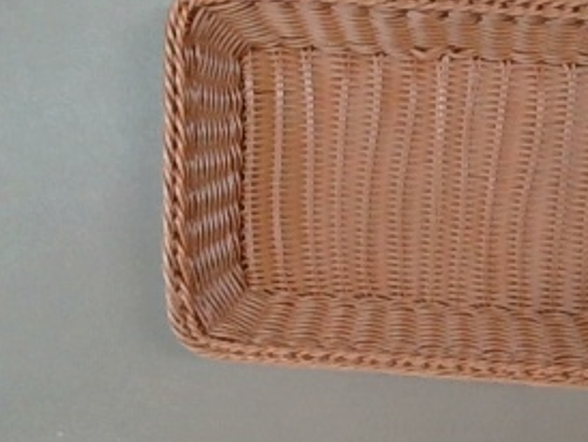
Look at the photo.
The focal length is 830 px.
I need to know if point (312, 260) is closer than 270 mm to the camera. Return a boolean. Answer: false
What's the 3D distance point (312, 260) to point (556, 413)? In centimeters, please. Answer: 21.1
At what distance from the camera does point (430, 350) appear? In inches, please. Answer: 21.6
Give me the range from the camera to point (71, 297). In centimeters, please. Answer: 64.1
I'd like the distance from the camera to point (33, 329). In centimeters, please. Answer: 65.0
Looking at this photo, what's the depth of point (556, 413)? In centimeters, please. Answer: 58.3
